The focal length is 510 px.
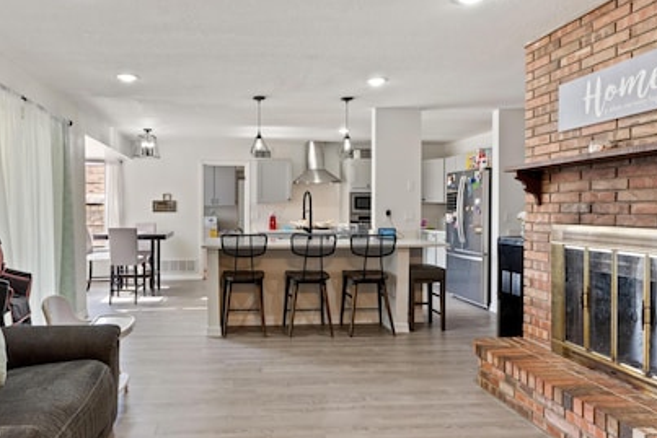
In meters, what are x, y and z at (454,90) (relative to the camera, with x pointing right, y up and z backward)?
(1.17, 1.24, -5.11)

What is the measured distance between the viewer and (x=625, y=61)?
9.95 feet

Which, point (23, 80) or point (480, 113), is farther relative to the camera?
point (480, 113)

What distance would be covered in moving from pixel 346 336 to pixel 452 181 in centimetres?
322

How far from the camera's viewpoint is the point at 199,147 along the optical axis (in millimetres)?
8393

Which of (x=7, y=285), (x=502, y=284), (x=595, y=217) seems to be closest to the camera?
(x=7, y=285)

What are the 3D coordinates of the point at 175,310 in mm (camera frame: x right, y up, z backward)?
(-1827, -1083, -5808)

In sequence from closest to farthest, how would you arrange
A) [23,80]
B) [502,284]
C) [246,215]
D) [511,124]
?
[23,80] → [502,284] → [511,124] → [246,215]

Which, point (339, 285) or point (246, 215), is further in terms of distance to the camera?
point (246, 215)

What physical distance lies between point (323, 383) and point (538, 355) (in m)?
1.37

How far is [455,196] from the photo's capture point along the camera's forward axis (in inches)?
278

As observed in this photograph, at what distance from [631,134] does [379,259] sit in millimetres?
2722

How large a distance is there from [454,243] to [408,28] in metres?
4.13

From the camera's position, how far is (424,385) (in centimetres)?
356

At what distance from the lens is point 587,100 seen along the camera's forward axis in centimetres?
328

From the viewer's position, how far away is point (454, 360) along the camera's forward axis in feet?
13.7

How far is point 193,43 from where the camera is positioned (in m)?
3.48

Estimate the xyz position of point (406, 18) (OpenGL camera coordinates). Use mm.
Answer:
(462, 1231, -3231)

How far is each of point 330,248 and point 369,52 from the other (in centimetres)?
197

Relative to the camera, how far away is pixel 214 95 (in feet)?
16.6

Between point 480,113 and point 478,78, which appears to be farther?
point 480,113

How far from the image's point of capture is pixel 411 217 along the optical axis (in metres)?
5.98

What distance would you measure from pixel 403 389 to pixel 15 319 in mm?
2513
